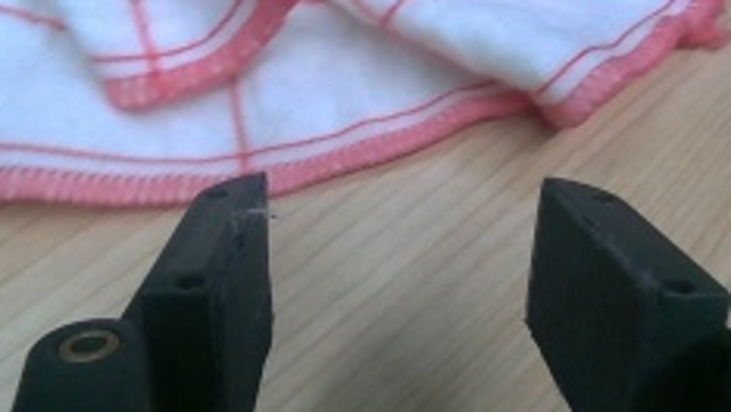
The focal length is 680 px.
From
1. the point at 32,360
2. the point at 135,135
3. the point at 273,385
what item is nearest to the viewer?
the point at 32,360

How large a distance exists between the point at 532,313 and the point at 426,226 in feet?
0.15

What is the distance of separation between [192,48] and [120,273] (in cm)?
5.2

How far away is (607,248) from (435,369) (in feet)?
0.19

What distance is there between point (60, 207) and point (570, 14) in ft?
0.42

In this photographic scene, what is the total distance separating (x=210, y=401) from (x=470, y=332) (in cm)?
7.0

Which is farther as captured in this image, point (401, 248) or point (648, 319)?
point (401, 248)

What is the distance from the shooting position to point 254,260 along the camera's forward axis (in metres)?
0.09

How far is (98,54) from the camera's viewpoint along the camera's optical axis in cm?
14.7

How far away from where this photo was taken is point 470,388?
0.420 ft

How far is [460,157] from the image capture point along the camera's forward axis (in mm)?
155

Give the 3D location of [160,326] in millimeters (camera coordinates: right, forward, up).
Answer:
(-22, 72, -13)

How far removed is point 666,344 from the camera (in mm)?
73

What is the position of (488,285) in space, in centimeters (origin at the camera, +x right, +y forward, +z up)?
(2.5, 13.9, -1.6)

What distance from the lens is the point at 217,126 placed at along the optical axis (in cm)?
15.3

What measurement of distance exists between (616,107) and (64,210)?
12.9cm

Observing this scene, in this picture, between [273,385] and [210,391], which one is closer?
[210,391]

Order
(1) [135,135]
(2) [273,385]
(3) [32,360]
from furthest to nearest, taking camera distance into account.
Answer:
(1) [135,135] > (2) [273,385] > (3) [32,360]

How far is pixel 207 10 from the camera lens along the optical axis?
0.492 feet

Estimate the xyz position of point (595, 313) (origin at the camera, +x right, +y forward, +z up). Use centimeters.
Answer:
(2.8, 8.3, -1.3)

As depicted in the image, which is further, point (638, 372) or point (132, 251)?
point (132, 251)

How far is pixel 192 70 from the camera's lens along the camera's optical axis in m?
0.15

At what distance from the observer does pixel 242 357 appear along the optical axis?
0.08 metres
